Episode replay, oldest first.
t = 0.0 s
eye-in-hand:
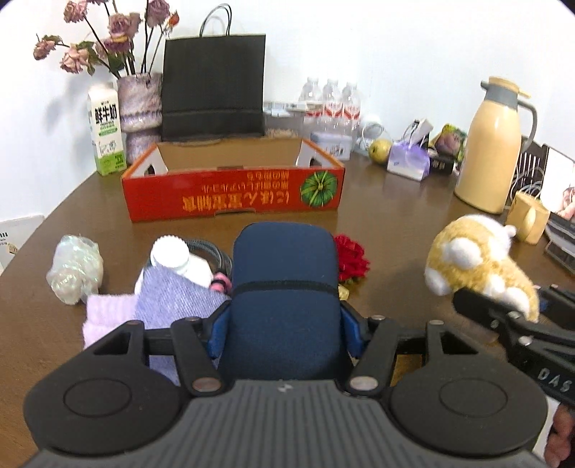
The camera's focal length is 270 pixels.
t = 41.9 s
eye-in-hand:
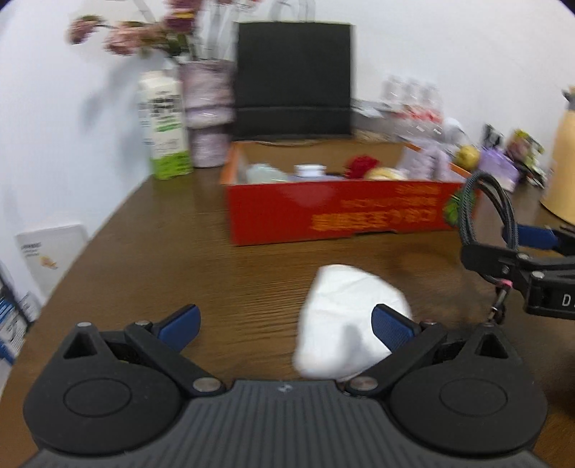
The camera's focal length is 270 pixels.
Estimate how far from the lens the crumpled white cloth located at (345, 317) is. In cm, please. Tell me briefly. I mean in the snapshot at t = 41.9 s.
The crumpled white cloth located at (345, 317) sits about 18.4 centimetres away.

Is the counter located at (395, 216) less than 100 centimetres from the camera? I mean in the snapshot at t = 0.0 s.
yep

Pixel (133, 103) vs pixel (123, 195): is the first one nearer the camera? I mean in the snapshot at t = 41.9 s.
yep

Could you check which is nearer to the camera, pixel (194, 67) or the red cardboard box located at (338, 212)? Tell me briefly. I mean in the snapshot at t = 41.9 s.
The red cardboard box located at (338, 212), by the look of it.

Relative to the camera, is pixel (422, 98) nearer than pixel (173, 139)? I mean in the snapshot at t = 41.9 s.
nope

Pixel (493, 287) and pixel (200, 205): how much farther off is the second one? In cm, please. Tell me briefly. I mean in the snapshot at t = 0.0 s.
By about 23.6 centimetres.

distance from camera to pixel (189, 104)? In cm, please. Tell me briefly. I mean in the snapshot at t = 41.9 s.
Around 48.0 centimetres.

